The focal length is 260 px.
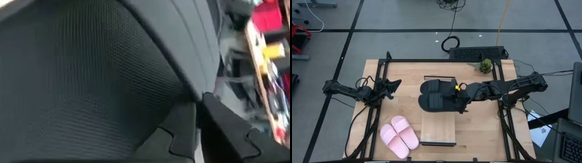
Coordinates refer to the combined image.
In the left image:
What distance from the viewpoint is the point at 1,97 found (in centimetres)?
10.9

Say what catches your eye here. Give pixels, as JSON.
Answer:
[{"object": "ribbed black strap", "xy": [113, 34]}]

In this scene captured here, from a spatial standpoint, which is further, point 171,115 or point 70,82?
point 70,82

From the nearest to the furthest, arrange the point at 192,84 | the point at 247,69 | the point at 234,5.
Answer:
the point at 192,84 < the point at 234,5 < the point at 247,69

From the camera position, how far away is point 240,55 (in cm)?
276.7

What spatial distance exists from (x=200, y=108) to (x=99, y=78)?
0.048 m

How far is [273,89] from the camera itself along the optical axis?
2.400 m

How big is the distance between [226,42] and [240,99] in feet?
2.331

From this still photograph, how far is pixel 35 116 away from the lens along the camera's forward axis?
4.50 inches

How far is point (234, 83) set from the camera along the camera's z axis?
2.842 metres

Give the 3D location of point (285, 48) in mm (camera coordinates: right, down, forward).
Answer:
(1346, -310, 2368)

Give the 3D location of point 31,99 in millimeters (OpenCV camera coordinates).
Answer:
(-46, 7, 113)

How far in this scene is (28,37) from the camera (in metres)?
0.109

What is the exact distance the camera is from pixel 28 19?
0.353 ft

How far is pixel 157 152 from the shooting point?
0.204 ft

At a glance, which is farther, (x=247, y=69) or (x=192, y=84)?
(x=247, y=69)

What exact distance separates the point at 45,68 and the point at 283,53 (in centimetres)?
256.5
